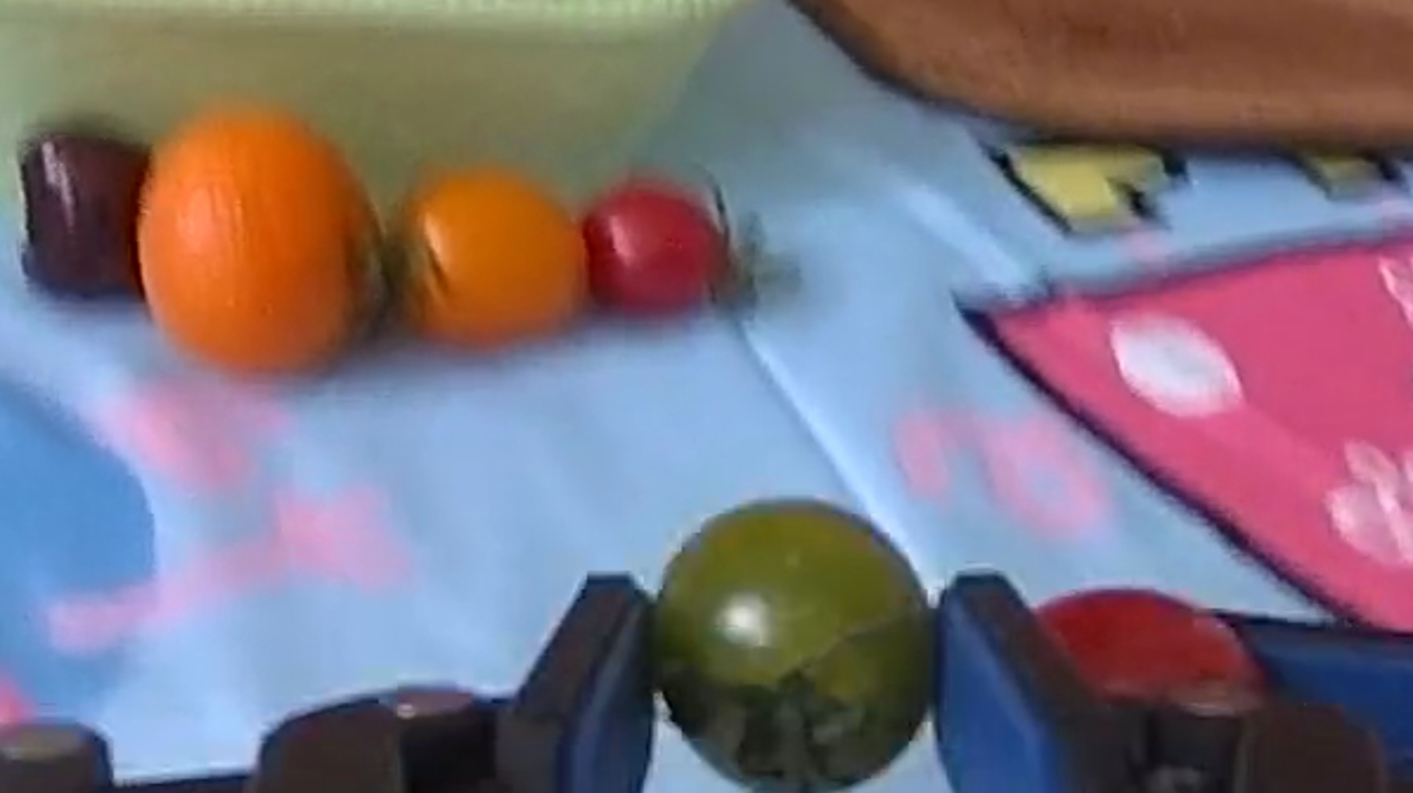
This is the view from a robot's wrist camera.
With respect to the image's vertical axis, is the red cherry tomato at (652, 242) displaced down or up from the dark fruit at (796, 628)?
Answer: Up
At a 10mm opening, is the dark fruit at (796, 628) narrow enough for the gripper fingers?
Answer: No
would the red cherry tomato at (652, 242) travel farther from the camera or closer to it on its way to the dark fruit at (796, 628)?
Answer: Closer
